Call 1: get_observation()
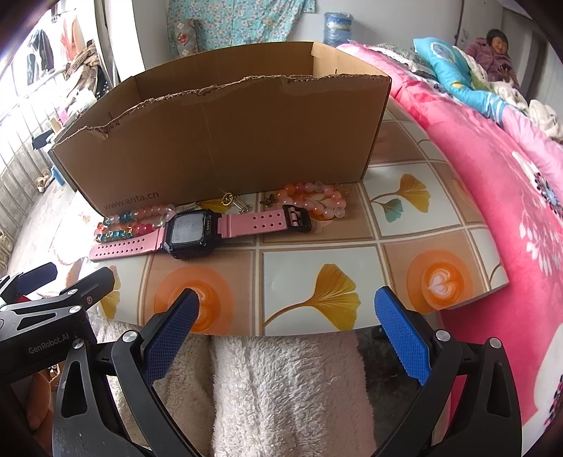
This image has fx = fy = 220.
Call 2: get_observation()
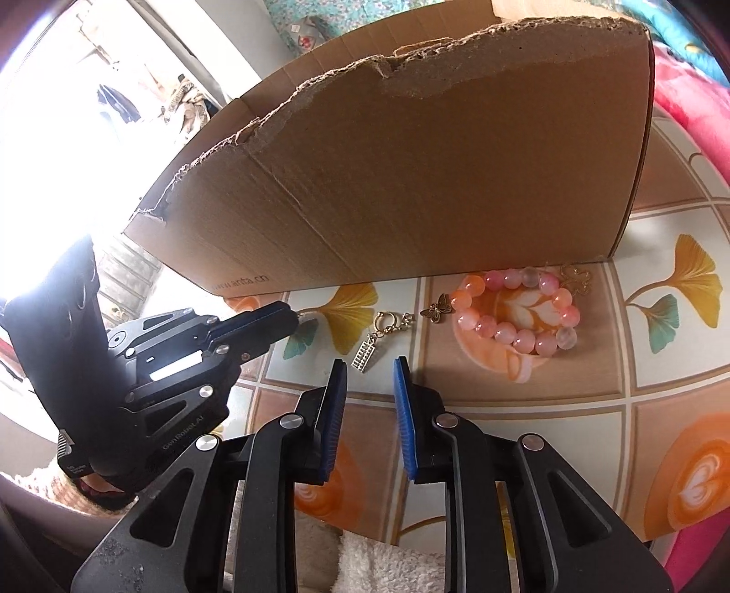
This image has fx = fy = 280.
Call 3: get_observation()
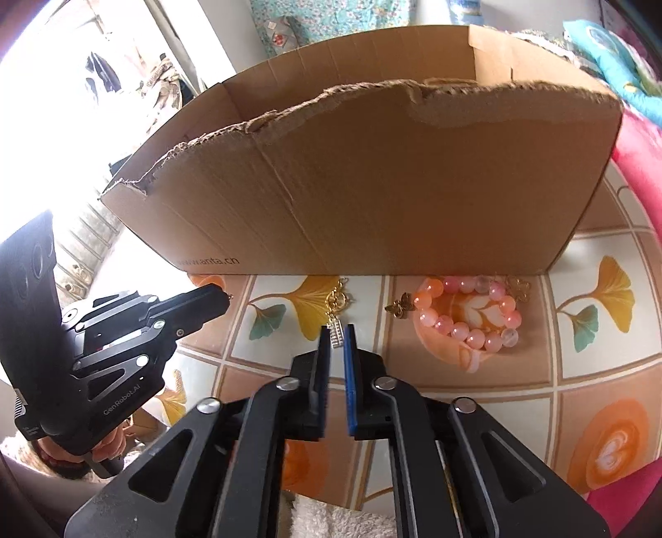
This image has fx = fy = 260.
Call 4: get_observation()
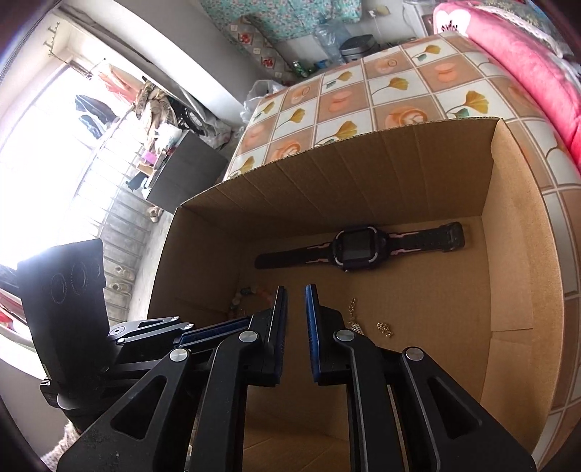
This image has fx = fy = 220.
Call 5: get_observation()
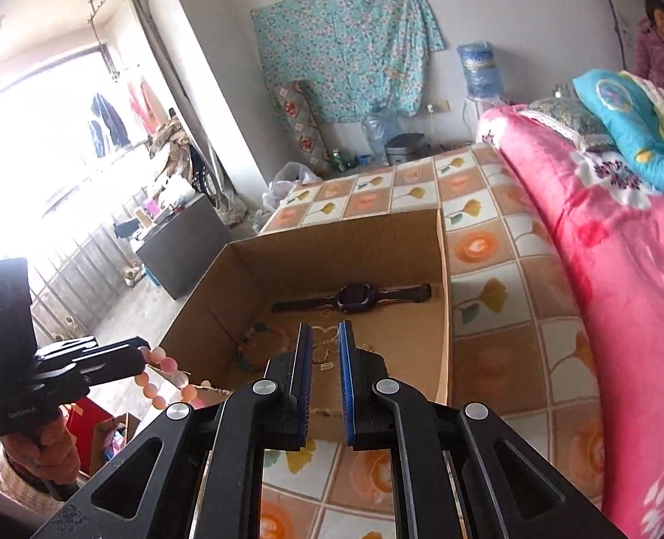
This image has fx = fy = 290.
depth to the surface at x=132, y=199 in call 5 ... 208 cm
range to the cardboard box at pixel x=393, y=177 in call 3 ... 9 cm
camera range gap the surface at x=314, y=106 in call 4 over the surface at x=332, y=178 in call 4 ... 21 cm
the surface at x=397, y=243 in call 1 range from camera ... 15 cm
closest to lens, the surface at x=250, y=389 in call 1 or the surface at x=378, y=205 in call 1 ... The surface at x=250, y=389 in call 1
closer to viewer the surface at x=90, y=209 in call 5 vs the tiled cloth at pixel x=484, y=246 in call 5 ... The tiled cloth at pixel x=484, y=246 in call 5
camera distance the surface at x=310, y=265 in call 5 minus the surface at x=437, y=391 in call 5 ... 14 cm
